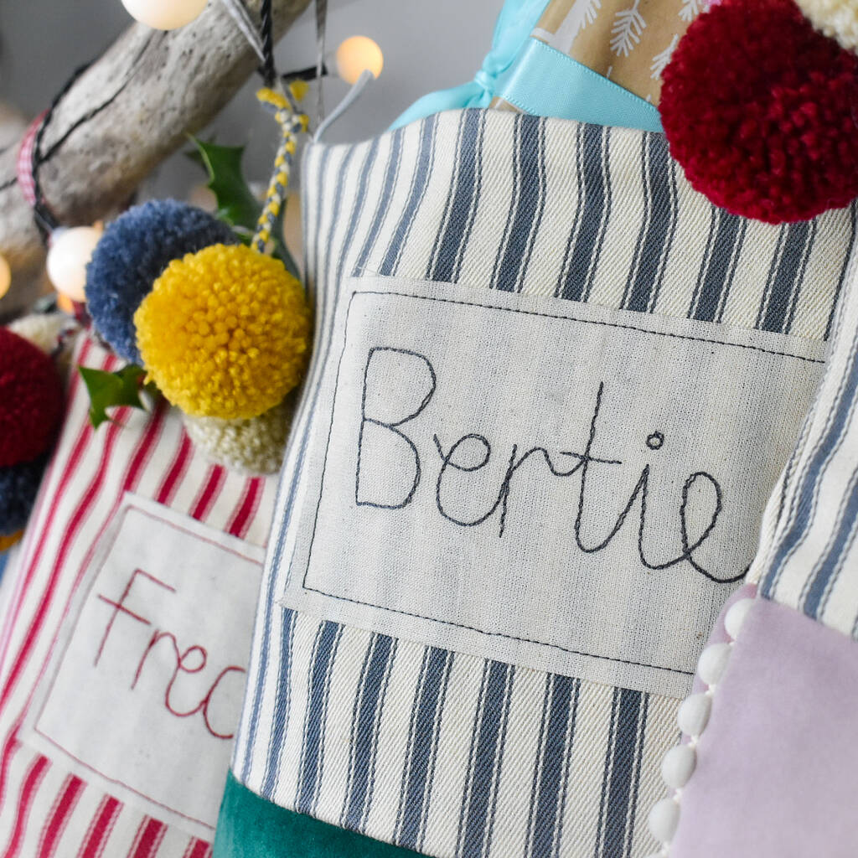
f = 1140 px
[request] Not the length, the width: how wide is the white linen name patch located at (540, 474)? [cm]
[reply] 14 cm
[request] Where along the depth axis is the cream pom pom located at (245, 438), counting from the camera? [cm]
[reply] 39 cm
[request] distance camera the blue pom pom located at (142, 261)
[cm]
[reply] 38 cm
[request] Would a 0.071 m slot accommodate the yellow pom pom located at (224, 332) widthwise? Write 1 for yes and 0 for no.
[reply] 1
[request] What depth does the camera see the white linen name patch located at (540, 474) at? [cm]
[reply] 32 cm
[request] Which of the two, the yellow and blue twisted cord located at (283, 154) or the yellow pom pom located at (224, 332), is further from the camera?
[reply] the yellow and blue twisted cord
